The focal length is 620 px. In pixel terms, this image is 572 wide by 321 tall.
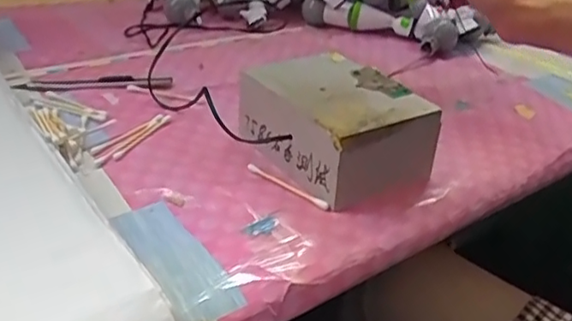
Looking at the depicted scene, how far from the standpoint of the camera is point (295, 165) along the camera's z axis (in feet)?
1.416

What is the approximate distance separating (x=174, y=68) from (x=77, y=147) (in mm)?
159

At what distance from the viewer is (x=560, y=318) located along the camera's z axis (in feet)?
1.580

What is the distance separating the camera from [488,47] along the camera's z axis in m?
0.732

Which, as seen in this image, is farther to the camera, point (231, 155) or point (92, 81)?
point (92, 81)

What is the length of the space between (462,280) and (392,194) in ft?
0.341

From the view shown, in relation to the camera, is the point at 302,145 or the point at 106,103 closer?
the point at 302,145

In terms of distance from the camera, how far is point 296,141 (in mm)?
423

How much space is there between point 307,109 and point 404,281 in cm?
15.6

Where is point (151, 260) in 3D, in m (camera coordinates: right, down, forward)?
(-0.077, 0.057, 0.352)

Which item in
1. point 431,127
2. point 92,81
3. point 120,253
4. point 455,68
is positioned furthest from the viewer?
point 455,68

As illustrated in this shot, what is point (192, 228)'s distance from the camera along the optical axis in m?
0.385

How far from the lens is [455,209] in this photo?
42.7 centimetres

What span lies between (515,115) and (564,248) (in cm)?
116.7

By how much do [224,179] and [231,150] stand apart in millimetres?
41

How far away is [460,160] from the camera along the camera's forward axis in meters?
0.475

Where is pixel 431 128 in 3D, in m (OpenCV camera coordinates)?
(0.101, -0.022, 0.429)

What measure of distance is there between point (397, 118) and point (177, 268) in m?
0.175

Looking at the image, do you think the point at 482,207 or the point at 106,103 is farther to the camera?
the point at 106,103

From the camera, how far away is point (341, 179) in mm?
399

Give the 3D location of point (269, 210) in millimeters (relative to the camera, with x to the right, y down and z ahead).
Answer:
(-11, 32, 402)

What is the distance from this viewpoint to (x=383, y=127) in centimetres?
40.0

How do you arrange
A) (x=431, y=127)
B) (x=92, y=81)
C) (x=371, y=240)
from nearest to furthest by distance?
(x=371, y=240)
(x=431, y=127)
(x=92, y=81)
